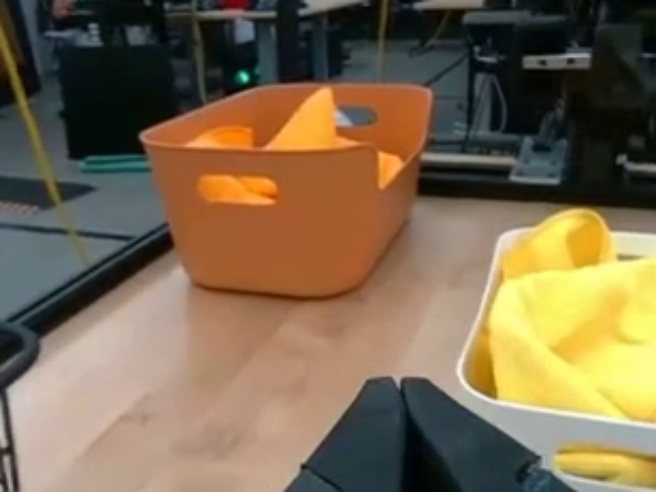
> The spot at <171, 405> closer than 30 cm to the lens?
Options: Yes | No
No
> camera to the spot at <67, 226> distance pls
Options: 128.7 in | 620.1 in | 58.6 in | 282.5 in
128.7 in
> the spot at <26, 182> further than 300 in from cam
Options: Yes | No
No
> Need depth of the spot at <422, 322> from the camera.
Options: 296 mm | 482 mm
482 mm
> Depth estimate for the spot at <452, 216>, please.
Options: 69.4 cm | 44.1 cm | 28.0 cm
69.4 cm
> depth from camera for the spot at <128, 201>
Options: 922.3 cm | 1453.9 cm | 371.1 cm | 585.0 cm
371.1 cm
